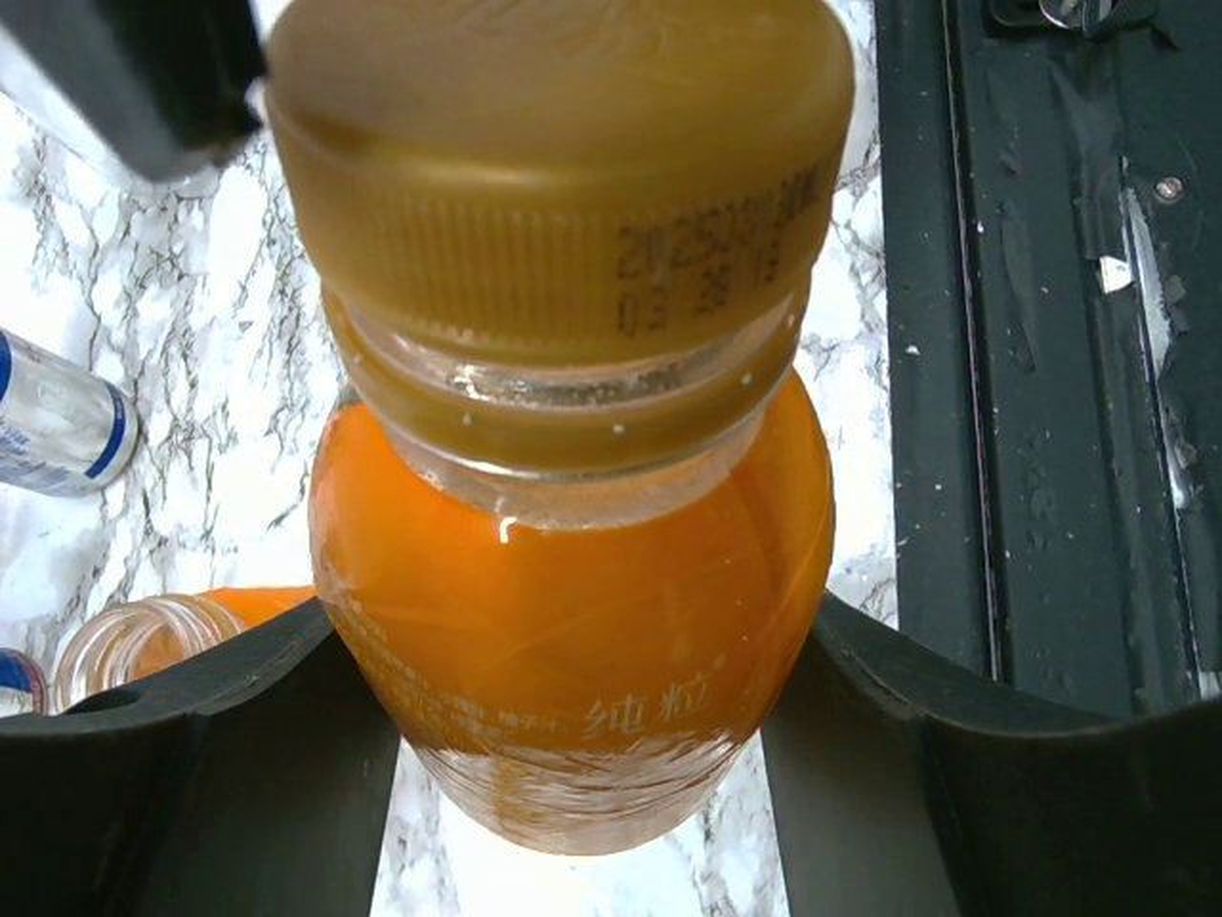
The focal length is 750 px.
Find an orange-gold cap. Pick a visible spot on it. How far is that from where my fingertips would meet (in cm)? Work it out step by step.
Where the fingertips would meet: pixel (584, 562), depth ≈ 14.9 cm
Orange-gold cap: pixel (537, 182), depth ≈ 3.9 cm
Ahead = object depth - fingertip depth = 3.9 - 14.9 = -11.0 cm
Right of the fingertips ≈ 0.2 cm
Down from the fingertips ≈ -3.4 cm
Total distance = √(ahead² + right² + down²) = √((-11.0)² + 0.2² + (-3.4)²) = 11.5 cm
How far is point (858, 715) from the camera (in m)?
0.08
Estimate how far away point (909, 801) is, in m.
0.07
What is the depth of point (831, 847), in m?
0.09
